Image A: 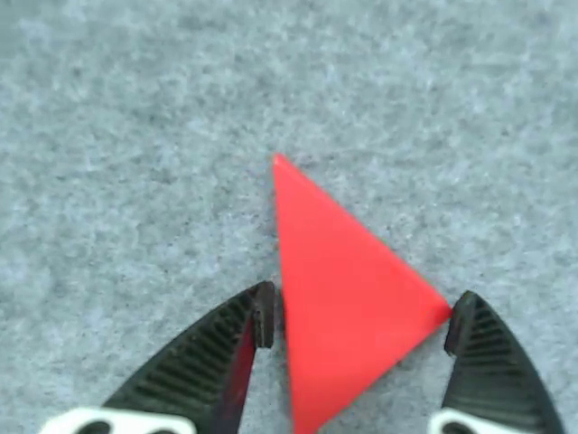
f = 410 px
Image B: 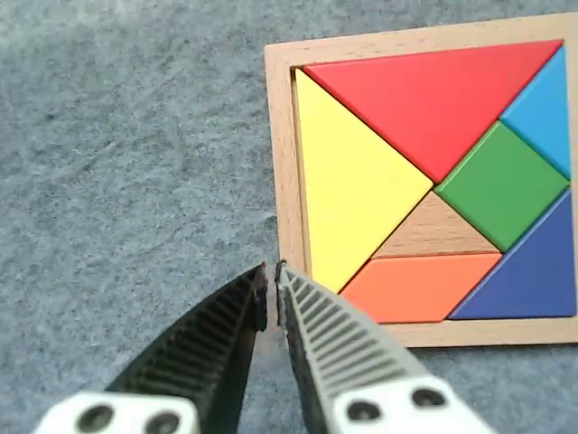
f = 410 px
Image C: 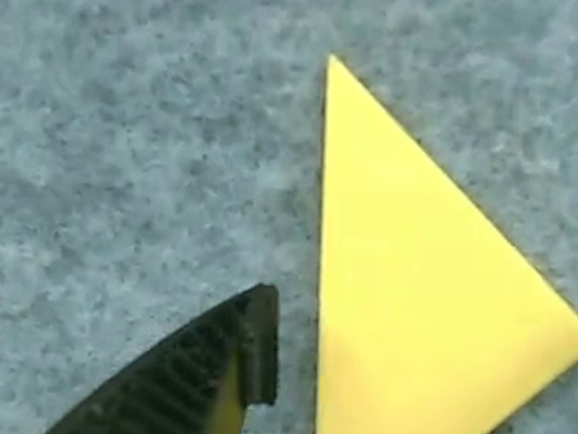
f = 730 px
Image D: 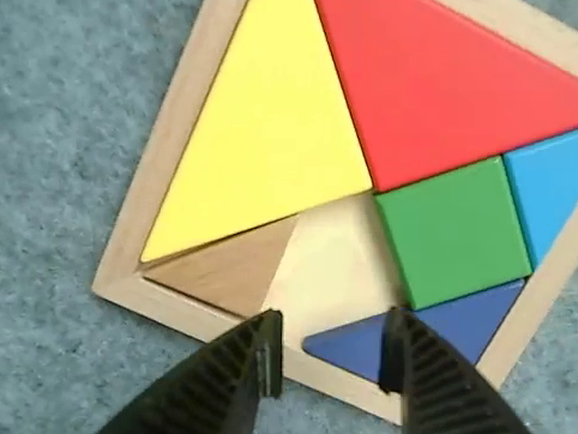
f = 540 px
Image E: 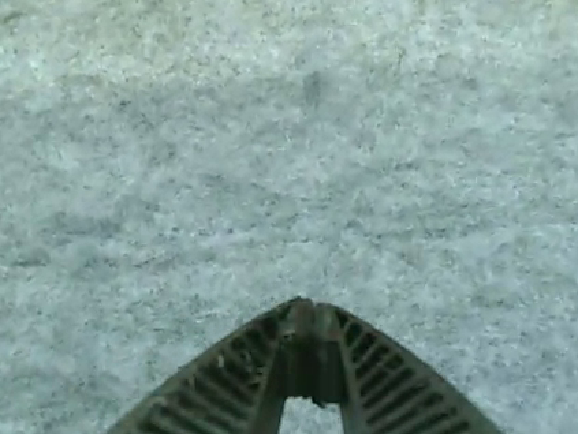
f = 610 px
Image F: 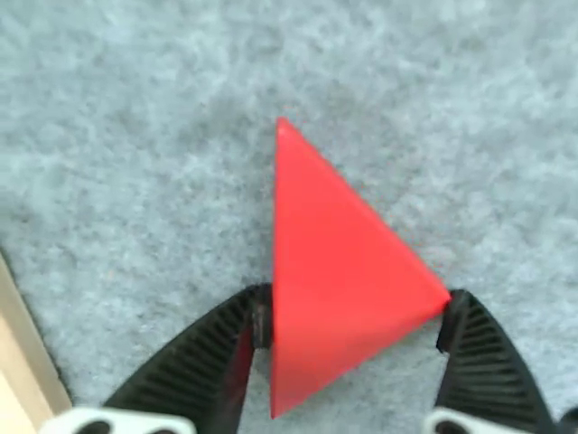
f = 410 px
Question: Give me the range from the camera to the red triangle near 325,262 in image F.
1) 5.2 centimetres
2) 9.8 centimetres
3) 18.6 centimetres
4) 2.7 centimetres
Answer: 2

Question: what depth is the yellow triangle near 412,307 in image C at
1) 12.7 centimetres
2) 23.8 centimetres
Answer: 1

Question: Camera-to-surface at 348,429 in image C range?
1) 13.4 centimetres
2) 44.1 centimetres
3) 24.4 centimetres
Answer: 1

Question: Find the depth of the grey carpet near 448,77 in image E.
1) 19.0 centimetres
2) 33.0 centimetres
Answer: 1

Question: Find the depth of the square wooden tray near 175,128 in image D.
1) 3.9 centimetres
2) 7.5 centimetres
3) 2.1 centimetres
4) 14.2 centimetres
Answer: 4

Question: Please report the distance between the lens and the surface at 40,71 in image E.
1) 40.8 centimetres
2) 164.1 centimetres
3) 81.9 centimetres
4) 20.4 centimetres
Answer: 4

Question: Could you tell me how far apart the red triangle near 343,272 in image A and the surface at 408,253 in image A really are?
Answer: 2.2 centimetres

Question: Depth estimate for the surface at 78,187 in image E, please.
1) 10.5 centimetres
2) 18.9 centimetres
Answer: 2

